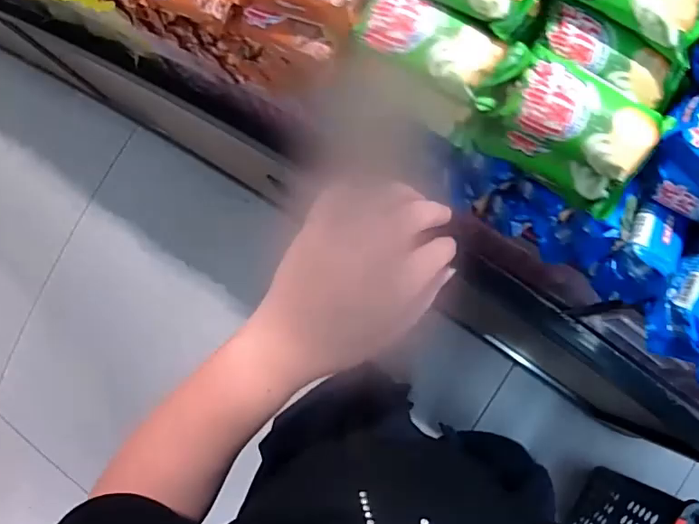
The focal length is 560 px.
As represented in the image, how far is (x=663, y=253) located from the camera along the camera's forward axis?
367mm

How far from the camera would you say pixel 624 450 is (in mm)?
1235

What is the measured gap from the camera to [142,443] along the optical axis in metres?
0.323

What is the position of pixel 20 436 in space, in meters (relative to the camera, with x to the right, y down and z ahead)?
(-1.048, 0.517, 1.477)

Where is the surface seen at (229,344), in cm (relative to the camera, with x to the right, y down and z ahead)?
(-6.8, 4.6, 30.7)

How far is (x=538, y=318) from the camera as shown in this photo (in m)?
1.336

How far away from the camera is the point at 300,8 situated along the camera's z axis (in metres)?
0.344

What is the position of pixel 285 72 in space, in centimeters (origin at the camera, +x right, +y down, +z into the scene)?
(-5.4, -16.3, 45.4)

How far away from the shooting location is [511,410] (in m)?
1.310

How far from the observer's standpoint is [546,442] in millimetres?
1249

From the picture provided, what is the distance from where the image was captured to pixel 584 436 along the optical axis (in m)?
1.241

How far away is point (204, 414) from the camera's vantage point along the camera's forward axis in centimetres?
30.5
